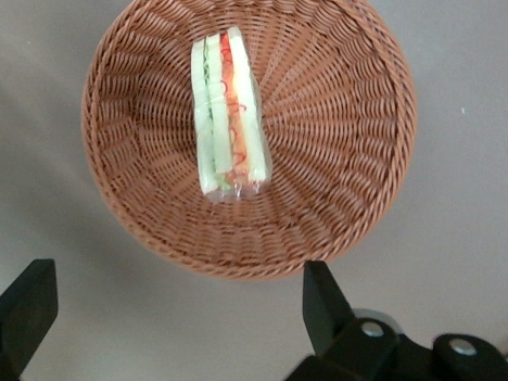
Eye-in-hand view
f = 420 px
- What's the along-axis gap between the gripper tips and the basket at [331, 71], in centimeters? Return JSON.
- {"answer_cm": 24}
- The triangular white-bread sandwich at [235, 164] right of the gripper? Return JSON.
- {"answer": true}
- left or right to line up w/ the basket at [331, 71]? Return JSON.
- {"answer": "right"}
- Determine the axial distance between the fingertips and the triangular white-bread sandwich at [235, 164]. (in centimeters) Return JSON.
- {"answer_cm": 15}
